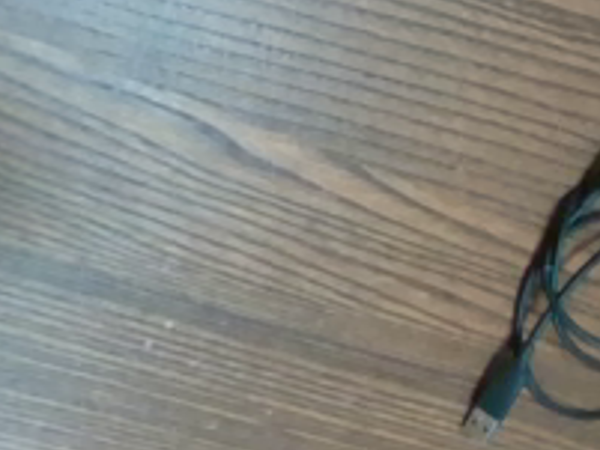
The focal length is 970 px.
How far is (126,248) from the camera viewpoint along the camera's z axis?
36.6cm

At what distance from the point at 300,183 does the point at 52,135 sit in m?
0.099

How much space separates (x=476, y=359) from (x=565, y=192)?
8.5 cm

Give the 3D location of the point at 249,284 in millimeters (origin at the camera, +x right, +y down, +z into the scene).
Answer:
(-20, 24, 388)

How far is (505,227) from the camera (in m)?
0.429

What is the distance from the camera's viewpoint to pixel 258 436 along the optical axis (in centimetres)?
40.4

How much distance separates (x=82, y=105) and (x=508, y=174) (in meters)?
0.186

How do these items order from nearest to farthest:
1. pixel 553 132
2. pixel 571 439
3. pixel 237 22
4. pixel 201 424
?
pixel 237 22, pixel 201 424, pixel 553 132, pixel 571 439

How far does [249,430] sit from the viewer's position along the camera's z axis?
40.1 cm

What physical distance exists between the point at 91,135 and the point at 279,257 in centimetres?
9.0

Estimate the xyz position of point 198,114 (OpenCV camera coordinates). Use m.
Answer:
(-0.039, -0.042, 0.367)

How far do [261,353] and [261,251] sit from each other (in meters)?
0.043

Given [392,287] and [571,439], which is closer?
[392,287]

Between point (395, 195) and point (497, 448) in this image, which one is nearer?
point (395, 195)

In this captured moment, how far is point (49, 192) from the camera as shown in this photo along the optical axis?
0.351 meters

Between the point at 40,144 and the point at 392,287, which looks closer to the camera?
the point at 40,144

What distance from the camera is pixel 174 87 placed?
0.361 meters

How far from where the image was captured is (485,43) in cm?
40.7

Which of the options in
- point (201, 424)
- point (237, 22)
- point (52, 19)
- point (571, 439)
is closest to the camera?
point (52, 19)

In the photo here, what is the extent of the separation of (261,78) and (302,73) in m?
0.017

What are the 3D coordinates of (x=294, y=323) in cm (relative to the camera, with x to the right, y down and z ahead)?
(-0.3, 4.0, 39.9)

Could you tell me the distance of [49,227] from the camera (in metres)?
0.354

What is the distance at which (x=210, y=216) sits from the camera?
14.81 inches
